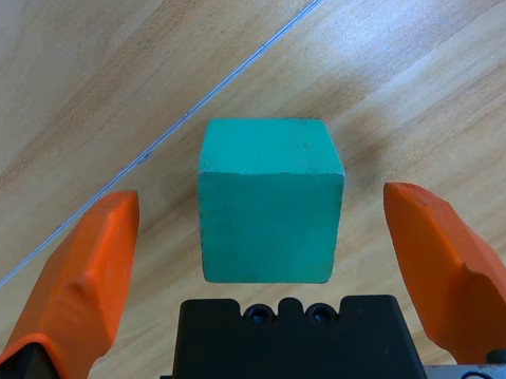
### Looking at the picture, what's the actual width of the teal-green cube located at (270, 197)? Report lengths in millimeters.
41

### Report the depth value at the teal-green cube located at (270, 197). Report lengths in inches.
4.7

